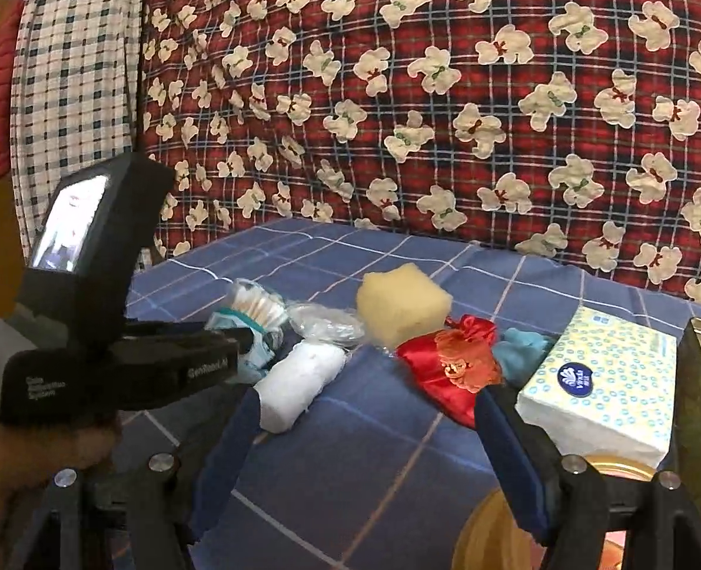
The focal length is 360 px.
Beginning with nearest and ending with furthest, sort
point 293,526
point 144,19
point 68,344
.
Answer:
1. point 68,344
2. point 293,526
3. point 144,19

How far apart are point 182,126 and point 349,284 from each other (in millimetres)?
659

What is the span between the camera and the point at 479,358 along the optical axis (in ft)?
0.737

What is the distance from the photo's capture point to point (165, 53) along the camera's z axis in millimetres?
697

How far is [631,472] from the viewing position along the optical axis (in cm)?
10.5

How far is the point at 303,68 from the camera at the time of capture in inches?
20.44

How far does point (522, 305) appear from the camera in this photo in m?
0.352

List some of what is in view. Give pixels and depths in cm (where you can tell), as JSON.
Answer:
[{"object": "red patterned quilt", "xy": [479, 63], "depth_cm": 38.2}, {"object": "pouch", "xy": [451, 366], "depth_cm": 21.3}, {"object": "tissue pack", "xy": [602, 383], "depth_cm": 15.9}, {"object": "gold tin", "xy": [696, 418]}, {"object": "round gold lid", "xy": [484, 553], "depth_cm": 9.8}, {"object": "swab pack", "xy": [255, 307], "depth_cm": 27.4}]

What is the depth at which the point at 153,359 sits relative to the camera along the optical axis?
0.383 feet

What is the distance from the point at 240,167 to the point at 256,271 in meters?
0.388

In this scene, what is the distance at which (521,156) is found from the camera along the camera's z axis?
1.357ft

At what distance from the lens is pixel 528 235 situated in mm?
459

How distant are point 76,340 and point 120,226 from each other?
0.044 meters

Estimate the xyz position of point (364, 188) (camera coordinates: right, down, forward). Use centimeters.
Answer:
(2.1, -15.6, 57.0)

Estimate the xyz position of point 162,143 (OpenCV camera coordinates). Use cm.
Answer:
(-49.2, -36.9, 79.9)

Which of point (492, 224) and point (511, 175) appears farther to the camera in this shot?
point (492, 224)

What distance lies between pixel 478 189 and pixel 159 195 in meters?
0.432

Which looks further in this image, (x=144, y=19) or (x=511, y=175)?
(x=144, y=19)
